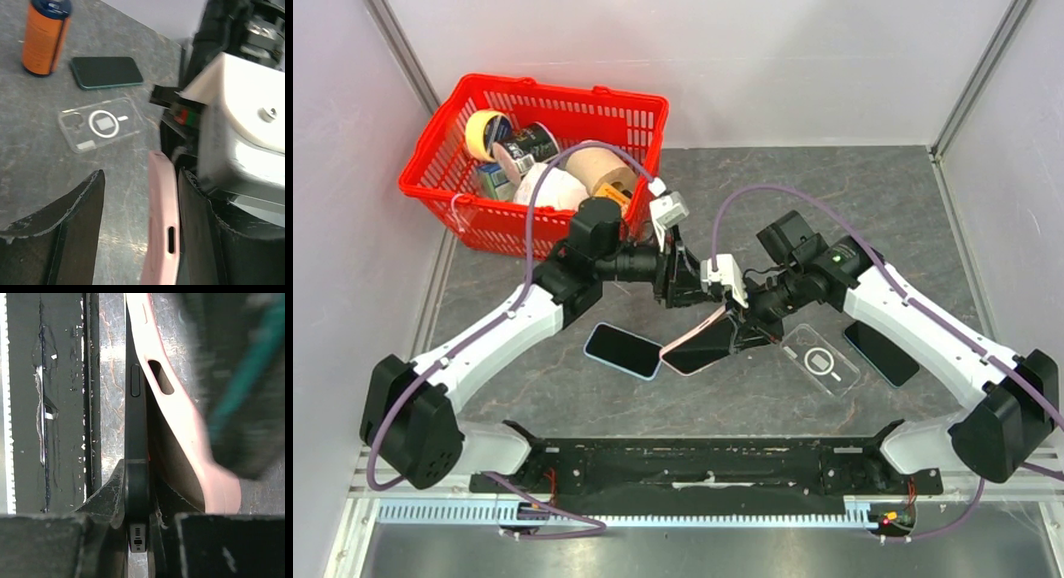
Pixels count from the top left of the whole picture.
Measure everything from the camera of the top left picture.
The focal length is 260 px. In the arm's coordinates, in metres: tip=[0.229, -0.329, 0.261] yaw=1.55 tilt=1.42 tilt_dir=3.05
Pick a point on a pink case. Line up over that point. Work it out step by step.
Pink case: pixel (162, 196)
Where the gripper would land: (141, 175)
Gap right in the picture ≈ 0.025 m
Gap up in the picture ≈ -0.002 m
Picture right, in the arm's axes = (cos(yaw), sin(yaw)) = (cos(1.55), sin(1.55)) = (0.021, 1.000)
Picture up, in the arm's axes = (-sin(yaw), cos(yaw)) = (-1.000, 0.021)
Move = gap right · picture right + gap up · picture up = 0.025 · (0.021, 1.000) + (-0.002) · (-1.000, 0.021) = (0.003, 0.025) m
Target = tip + move = (0.229, -0.329) + (0.003, 0.025) = (0.232, -0.304) m
Length of the move = √(0.003² + 0.025²) = 0.025 m
Lined up to begin with (within 0.02 m)? 0.025 ≥ 0.02, so no
